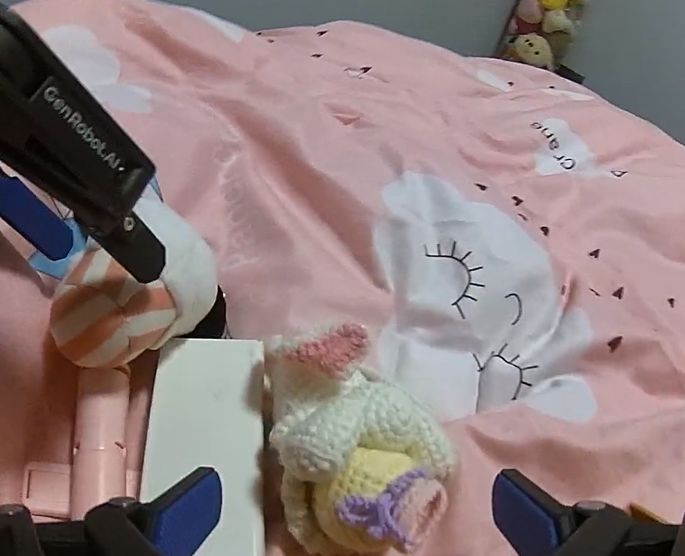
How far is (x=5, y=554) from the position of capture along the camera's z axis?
0.065 meters

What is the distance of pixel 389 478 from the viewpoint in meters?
0.206

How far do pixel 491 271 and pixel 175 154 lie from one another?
0.239m

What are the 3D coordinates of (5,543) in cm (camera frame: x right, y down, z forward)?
(-5.9, 4.3, 6.7)

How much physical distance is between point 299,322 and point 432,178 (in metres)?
0.170

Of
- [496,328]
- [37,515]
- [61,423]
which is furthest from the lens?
[496,328]

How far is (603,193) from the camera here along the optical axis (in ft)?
1.829

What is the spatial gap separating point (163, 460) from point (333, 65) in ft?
1.786

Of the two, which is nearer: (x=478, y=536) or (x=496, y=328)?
(x=478, y=536)

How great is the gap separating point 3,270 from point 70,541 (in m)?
0.208

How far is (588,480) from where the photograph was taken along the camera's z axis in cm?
27.4

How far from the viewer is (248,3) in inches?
52.25

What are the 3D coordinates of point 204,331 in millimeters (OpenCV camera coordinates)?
(-82, 30, 301)

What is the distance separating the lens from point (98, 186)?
15.2 cm

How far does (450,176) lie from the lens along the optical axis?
16.23 inches

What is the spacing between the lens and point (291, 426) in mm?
225

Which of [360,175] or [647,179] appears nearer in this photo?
[360,175]

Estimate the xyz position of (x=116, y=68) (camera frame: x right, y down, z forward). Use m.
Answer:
(-0.196, -0.190, 0.400)

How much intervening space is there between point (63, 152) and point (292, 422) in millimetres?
150

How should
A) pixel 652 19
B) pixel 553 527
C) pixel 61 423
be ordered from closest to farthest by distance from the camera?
pixel 553 527 → pixel 61 423 → pixel 652 19

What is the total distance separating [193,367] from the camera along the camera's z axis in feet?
0.900

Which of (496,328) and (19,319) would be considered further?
(496,328)

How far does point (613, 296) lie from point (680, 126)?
1.682m
